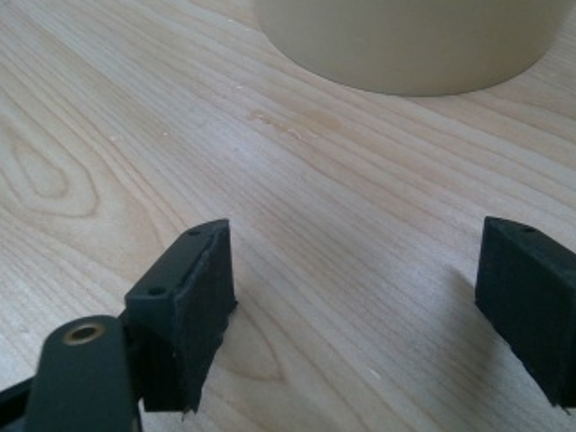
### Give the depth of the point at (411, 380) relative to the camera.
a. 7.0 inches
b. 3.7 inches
b

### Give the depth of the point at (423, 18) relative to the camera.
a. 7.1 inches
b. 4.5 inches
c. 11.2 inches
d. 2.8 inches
b

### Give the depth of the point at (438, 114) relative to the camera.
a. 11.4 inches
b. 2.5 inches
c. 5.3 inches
c

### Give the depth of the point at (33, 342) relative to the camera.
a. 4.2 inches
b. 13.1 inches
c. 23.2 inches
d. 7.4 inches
a

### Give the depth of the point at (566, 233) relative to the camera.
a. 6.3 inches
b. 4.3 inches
b

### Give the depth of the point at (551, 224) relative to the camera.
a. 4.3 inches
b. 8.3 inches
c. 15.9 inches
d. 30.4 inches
a

